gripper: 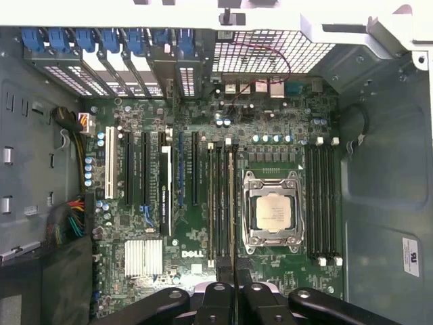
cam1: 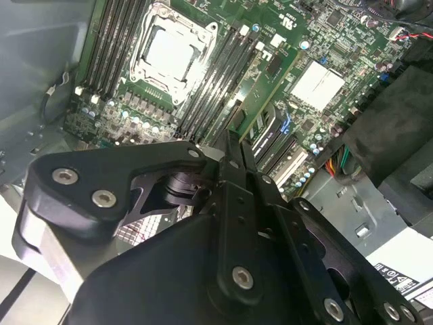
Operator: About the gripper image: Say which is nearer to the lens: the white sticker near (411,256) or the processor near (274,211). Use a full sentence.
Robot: Between the white sticker near (411,256) and the processor near (274,211), the one more in the foreground is the white sticker.
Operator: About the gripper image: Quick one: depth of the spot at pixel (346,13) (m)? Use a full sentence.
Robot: The camera sees the spot at pixel (346,13) at a depth of 0.213 m.
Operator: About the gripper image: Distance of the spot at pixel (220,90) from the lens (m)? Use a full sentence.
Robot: The z-distance from the camera to the spot at pixel (220,90) is 0.338 m.
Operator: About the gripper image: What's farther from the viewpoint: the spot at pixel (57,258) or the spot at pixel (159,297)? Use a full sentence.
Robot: Depth comparison of the spot at pixel (57,258) and the spot at pixel (159,297): the farther is the spot at pixel (57,258).
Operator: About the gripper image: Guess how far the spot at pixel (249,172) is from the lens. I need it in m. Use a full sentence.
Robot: The z-distance from the camera to the spot at pixel (249,172) is 0.337 m.
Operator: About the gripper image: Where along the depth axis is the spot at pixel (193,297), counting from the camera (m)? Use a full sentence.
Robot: The spot at pixel (193,297) lies at roughly 0.107 m from the camera.
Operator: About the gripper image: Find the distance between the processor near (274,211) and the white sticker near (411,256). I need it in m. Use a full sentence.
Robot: The vector from the processor near (274,211) to the white sticker near (411,256) has a length of 0.142 m.
